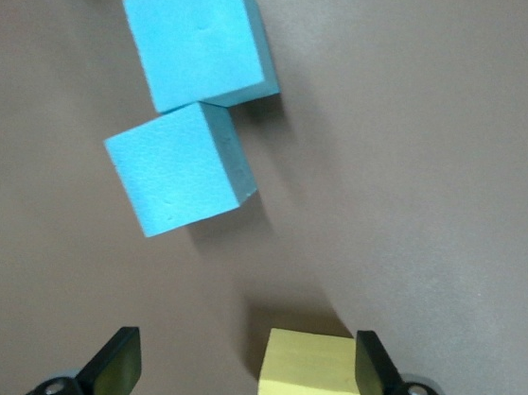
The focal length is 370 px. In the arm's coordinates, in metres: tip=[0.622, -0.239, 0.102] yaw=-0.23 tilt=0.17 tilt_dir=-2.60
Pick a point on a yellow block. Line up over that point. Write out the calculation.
Yellow block: at (308, 386)
Spot straight below the gripper: (275, 265)
Offset right in the picture ≈ 0.025 m
Offset up in the picture ≈ -0.055 m
Picture right, in the arm's axes = (cos(yaw), sin(yaw)) = (cos(-0.23), sin(-0.23)) = (0.974, -0.228)
Picture up, in the arm's axes = (-sin(yaw), cos(yaw)) = (0.228, 0.974)
Move = offset right × picture right + offset up × picture up = 0.025 × (0.974, -0.228) + (-0.055) × (0.228, 0.974) = (0.012, -0.059) m
Target = tip + move = (0.622, -0.239) + (0.012, -0.059) = (0.634, -0.298) m
Length of the move = √(0.012² + (-0.059)²) = 0.060 m
Lined up before moving (within 0.02 m)? 0.060 ≥ 0.02, so no
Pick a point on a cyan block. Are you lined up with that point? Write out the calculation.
Cyan block: at (181, 163)
Spot straight below the gripper: (275, 265)
Offset right in the picture ≈ -0.042 m
Offset up in the picture ≈ 0.080 m
Picture right, in the arm's axes = (cos(yaw), sin(yaw)) = (cos(-0.23), sin(-0.23)) = (0.974, -0.228)
Picture up, in the arm's axes = (-sin(yaw), cos(yaw)) = (0.228, 0.974)
Move = offset right × picture right + offset up × picture up = -0.042 × (0.974, -0.228) + 0.080 × (0.228, 0.974) = (-0.023, 0.087) m
Target = tip + move = (0.622, -0.239) + (-0.023, 0.087) = (0.599, -0.152) m
Length of the move = √((-0.023)² + 0.087²) = 0.090 m
Lined up (within 0.02 m)? 0.090 ≥ 0.02, so no
